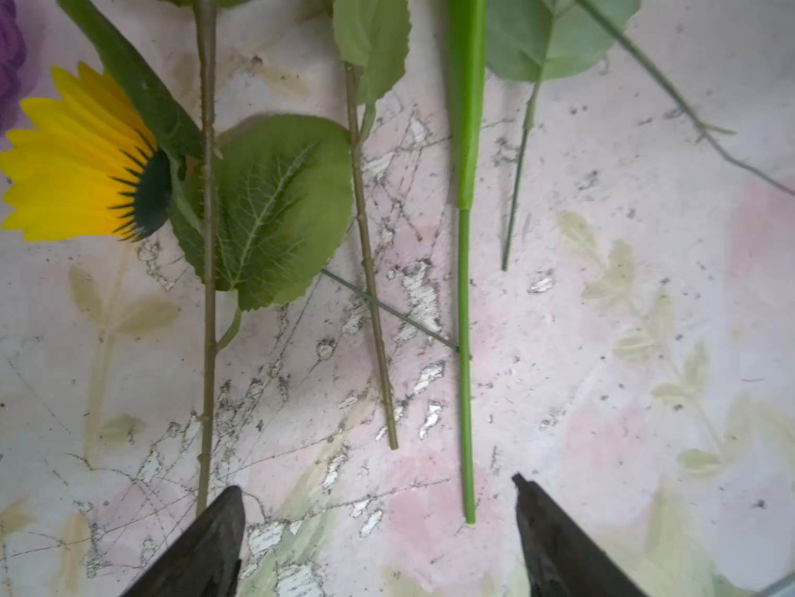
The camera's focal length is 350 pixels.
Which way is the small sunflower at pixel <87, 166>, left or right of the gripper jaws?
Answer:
left
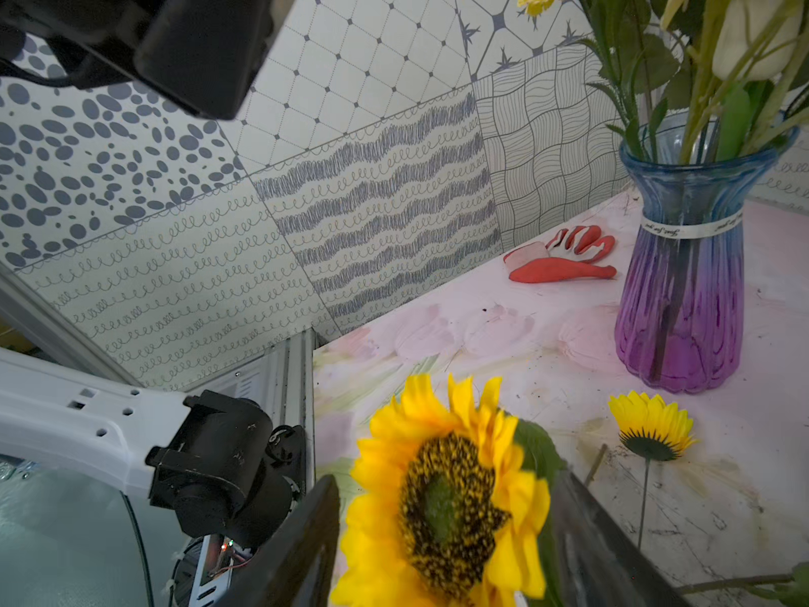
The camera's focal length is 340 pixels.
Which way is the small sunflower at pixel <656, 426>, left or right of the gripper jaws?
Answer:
right
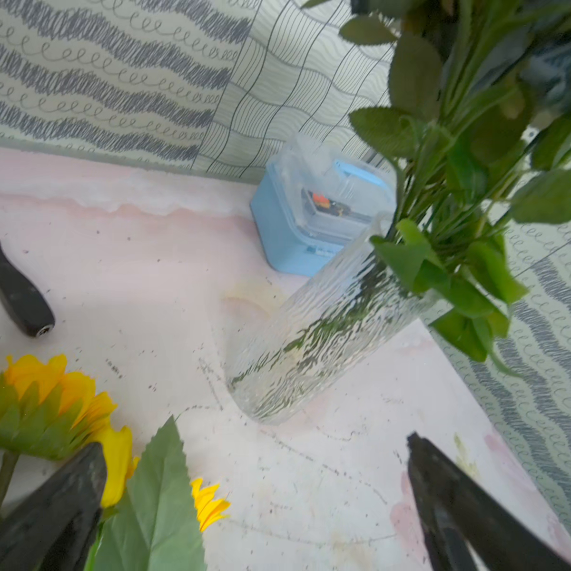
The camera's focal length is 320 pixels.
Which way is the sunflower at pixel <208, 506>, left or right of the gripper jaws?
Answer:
left
